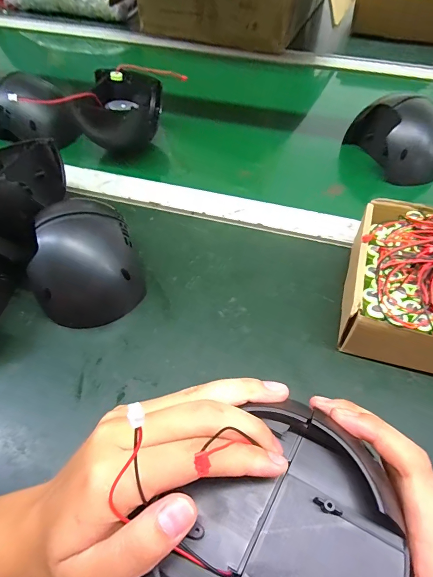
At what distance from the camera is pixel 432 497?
139 mm

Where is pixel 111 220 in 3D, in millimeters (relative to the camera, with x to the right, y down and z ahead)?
(-91, -57, 309)

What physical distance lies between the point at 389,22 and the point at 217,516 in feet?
2.965

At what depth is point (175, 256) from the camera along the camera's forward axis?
357 millimetres

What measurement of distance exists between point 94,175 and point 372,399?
0.404 meters

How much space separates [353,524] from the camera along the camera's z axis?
142 millimetres

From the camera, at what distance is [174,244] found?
14.65 inches

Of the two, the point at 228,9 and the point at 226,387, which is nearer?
the point at 226,387

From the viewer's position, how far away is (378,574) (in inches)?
5.08

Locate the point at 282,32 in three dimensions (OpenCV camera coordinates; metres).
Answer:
(0.115, -0.438, 0.665)

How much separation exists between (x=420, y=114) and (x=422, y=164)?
54 millimetres

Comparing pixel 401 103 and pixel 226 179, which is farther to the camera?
pixel 226 179

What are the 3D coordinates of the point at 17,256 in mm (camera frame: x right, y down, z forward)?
(-190, -28, 335)

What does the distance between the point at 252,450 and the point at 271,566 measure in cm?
5.1

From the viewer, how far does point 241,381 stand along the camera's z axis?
0.167 meters

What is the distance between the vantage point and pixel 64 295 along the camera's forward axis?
0.287 meters

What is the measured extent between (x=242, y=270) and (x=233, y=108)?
0.637 metres

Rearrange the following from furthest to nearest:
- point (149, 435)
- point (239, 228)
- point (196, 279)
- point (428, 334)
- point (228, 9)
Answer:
point (228, 9) > point (239, 228) > point (196, 279) > point (428, 334) > point (149, 435)

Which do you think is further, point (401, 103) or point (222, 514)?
point (401, 103)

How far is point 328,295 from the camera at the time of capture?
323 millimetres

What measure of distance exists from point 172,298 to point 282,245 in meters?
0.135

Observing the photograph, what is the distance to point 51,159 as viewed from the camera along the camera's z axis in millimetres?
383

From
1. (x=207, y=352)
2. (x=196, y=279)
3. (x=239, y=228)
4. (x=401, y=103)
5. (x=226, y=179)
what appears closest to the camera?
(x=207, y=352)
